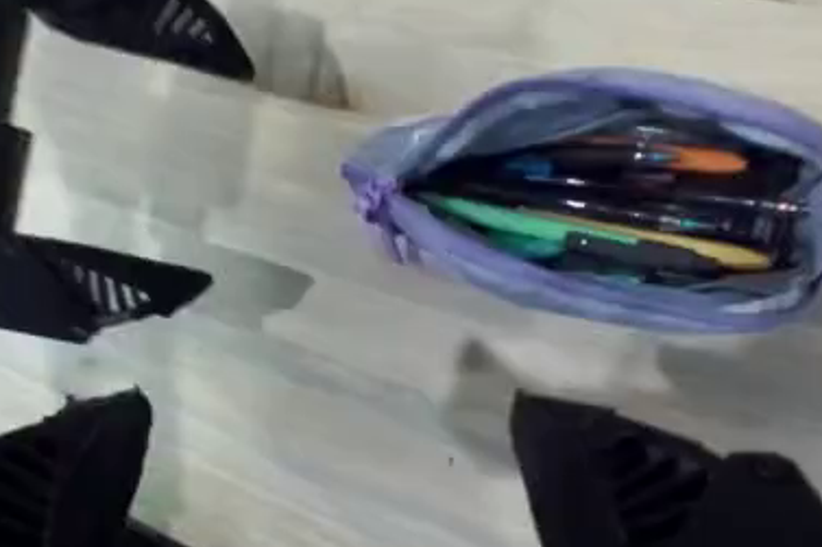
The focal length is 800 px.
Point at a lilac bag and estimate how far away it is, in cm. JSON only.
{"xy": [554, 107], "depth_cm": 32.0}
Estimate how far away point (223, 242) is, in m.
0.49
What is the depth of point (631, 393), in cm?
39.5
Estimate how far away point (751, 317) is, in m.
0.29
